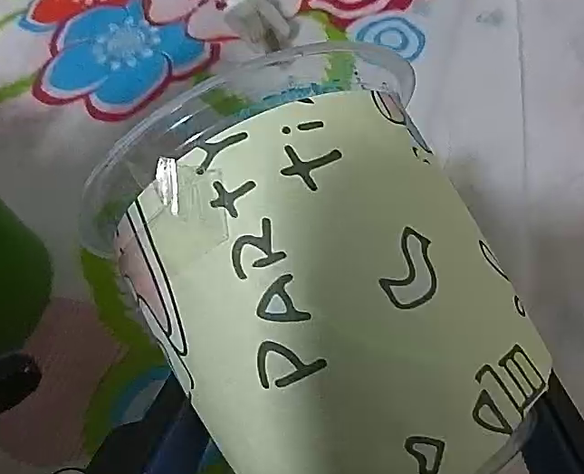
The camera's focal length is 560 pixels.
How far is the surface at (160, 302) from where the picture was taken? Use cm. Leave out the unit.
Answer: 9.3
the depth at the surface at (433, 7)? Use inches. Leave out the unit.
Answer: 8.5
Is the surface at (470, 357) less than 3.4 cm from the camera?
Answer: no
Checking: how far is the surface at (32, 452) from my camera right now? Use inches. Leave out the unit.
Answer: 6.0
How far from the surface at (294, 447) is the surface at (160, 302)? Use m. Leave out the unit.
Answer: 0.033
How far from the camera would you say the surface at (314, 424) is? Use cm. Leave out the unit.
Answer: 7.9
